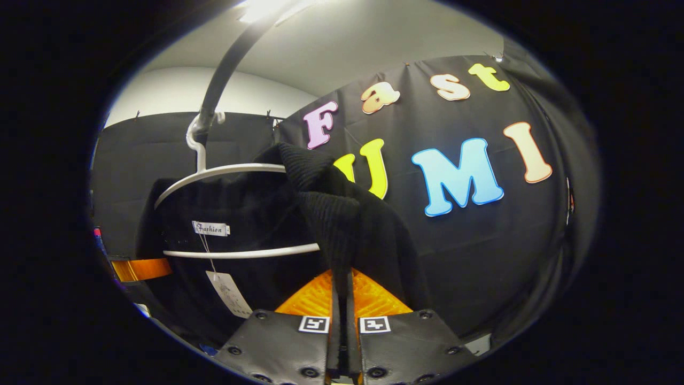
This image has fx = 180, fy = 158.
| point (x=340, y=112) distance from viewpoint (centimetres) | 94 |
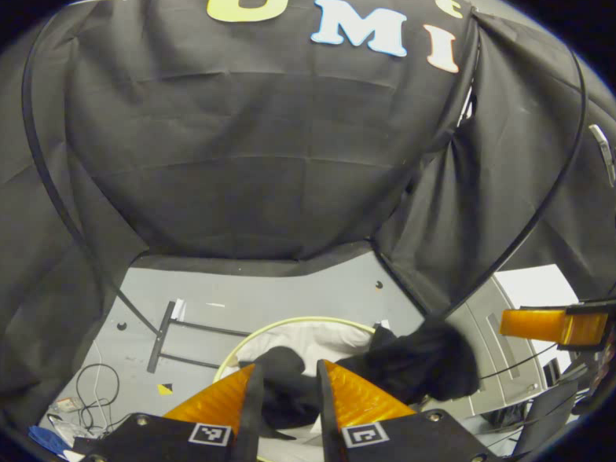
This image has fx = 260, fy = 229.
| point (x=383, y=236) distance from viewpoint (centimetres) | 133 |
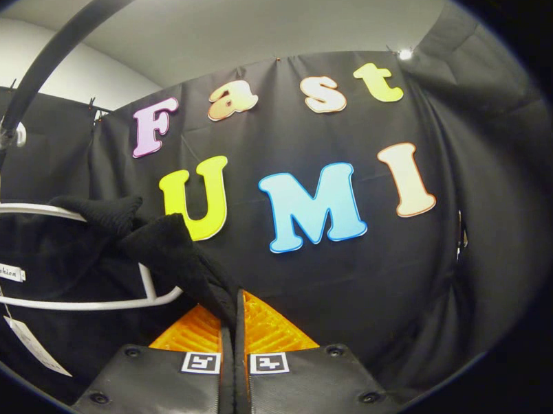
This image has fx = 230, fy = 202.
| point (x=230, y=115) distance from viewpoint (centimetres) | 85 |
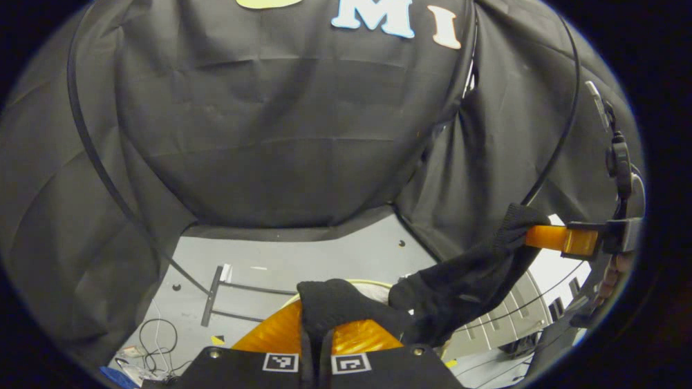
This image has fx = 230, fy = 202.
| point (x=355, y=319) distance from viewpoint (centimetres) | 11 |
